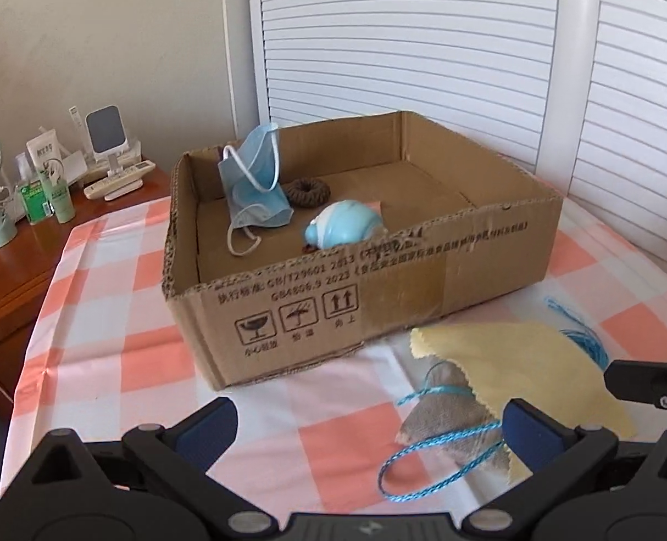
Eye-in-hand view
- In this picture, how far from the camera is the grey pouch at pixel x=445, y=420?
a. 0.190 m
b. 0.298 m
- a
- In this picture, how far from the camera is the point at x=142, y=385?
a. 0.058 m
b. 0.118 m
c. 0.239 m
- c
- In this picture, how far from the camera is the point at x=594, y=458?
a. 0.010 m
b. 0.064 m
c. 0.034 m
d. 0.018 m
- b
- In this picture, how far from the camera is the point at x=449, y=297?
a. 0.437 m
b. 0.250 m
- b
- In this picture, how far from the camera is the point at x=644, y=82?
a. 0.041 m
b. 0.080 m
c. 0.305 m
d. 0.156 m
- c
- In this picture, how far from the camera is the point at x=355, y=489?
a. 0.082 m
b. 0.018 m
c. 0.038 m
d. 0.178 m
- d
